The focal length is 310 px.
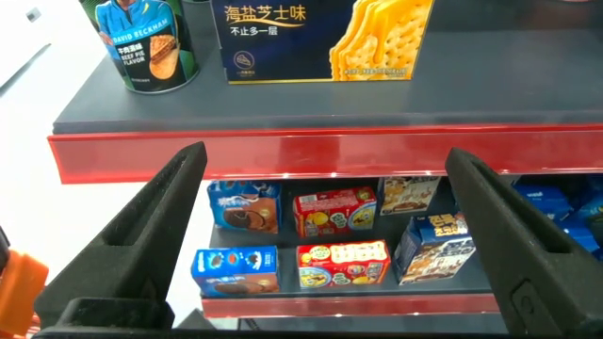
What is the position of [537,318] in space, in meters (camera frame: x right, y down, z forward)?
(0.059, 0.037, 0.077)

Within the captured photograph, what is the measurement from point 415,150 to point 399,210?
44.2 cm

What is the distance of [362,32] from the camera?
0.839 ft

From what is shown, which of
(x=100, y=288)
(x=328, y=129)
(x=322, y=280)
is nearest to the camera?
(x=100, y=288)

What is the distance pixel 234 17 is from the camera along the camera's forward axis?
242 millimetres

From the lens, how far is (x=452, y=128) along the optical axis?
24.9 centimetres

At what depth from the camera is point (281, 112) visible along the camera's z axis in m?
0.26

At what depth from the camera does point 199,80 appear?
288 mm

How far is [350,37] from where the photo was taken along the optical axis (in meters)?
0.26

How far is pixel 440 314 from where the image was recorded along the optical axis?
1.967 ft

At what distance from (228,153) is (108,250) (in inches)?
6.99

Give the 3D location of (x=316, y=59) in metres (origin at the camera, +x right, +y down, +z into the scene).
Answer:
(0.013, -0.100, 0.270)

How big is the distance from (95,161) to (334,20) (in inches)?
8.88

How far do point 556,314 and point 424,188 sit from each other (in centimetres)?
58.5

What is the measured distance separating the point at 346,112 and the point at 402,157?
6.0 centimetres

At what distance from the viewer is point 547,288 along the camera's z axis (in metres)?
0.07

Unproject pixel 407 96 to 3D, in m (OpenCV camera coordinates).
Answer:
(0.096, -0.069, 0.278)

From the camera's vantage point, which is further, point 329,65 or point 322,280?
point 322,280

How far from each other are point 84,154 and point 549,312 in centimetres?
29.6

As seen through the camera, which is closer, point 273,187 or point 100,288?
point 100,288

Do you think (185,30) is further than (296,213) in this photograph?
No

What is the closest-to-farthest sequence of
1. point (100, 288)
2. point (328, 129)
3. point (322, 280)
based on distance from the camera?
point (100, 288), point (328, 129), point (322, 280)

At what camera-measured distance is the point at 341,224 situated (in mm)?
627
